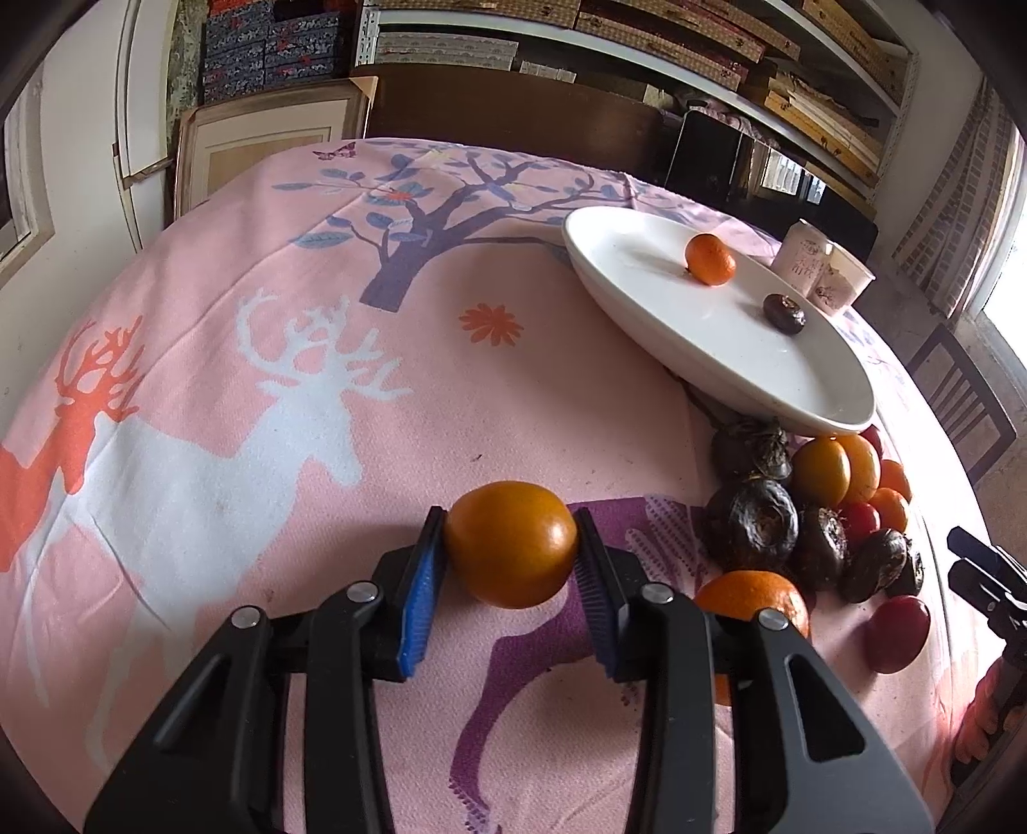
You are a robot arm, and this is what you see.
- Would a 0.02 m slot accommodate the smooth orange fruit widthwise? Return a boolean.
- False
- Give me the depth of the smooth orange fruit. Give it in meters.
- 0.098 m.
